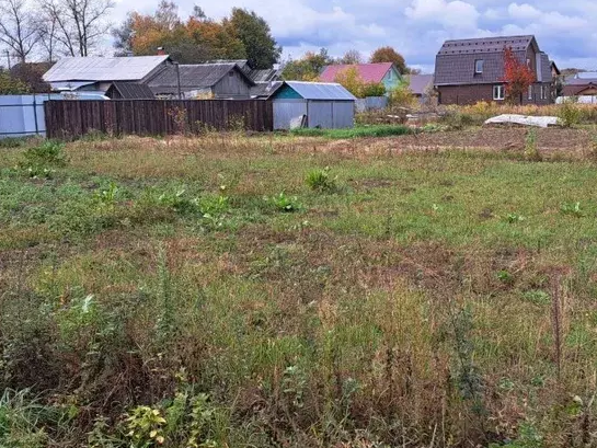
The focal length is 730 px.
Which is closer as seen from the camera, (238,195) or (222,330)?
(222,330)

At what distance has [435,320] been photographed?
14.1 feet

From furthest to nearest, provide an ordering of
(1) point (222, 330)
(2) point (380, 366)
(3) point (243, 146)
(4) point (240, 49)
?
(4) point (240, 49), (3) point (243, 146), (1) point (222, 330), (2) point (380, 366)

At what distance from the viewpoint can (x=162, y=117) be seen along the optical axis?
87.8 feet

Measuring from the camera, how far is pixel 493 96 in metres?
54.7

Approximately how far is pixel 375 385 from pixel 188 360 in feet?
3.28

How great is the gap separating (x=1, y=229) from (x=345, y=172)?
22.5ft

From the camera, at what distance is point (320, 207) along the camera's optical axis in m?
9.78

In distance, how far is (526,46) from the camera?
5457 centimetres

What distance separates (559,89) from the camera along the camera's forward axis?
235 ft

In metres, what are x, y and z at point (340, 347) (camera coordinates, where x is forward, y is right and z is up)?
(3.96, 0.23, -0.68)

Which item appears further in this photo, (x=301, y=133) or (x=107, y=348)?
(x=301, y=133)

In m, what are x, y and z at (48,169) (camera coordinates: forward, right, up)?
(13.70, -4.52, 1.00)

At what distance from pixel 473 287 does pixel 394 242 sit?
183 cm

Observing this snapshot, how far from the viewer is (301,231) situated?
8059 mm

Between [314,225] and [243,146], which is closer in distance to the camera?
[314,225]

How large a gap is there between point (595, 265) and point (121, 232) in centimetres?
501

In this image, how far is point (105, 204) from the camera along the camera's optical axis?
9.05m

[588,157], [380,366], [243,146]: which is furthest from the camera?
[243,146]

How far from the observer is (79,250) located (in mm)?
7416

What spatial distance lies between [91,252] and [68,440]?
12.8 feet

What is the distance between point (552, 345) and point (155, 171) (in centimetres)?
1056

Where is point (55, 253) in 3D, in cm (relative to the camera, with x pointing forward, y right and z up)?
(726, -234, -29)
